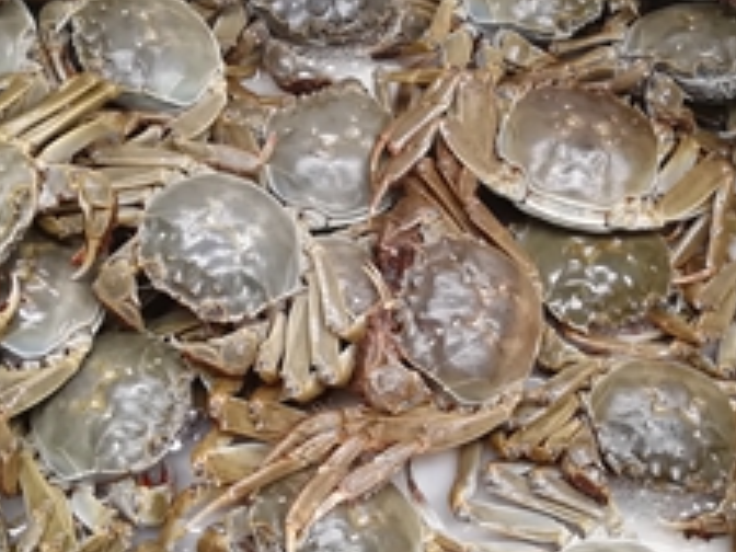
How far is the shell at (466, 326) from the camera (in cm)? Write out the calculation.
Edges: (466, 234), (466, 407)
True span ≈ 7.0 cm
Span in pixels = 407 - 234 = 173 px
Focal length ≈ 1280 px
Distance from the camera = focal length × true span / span in pixels = 1280 × 7.0 / 173 = 51.8 cm
